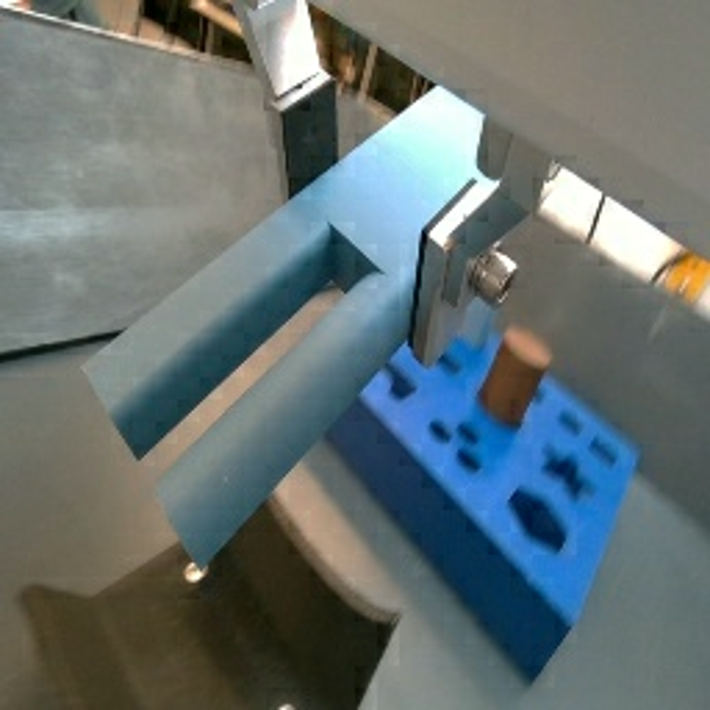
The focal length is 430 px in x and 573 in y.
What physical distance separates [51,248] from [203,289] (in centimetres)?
29.4

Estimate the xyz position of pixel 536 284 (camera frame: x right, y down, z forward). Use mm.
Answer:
(239, -67, 542)

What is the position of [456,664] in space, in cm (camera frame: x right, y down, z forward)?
(6.8, 14.4, 26.6)

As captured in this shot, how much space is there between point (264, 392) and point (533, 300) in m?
0.51

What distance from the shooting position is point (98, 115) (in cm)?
37.7

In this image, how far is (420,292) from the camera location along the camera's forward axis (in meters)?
0.11

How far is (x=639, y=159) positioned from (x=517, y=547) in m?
0.25

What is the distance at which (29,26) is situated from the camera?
35.0 cm

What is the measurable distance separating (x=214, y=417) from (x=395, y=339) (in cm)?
25.2

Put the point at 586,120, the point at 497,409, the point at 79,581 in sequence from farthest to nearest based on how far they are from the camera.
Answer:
the point at 497,409
the point at 79,581
the point at 586,120

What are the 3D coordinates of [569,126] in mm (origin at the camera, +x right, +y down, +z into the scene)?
(33, -25, 63)

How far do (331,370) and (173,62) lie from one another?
437mm

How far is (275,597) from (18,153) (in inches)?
12.54

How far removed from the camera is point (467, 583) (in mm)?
292

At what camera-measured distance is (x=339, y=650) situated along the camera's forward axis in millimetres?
208

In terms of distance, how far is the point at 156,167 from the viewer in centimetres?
40.8

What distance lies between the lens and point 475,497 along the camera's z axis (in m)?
0.29

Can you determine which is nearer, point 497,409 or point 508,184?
point 508,184

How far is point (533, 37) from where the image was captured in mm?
63

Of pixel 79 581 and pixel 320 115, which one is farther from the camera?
pixel 79 581

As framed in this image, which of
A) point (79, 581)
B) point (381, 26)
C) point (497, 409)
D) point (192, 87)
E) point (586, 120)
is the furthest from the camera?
point (192, 87)

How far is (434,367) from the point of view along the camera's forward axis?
0.40 m
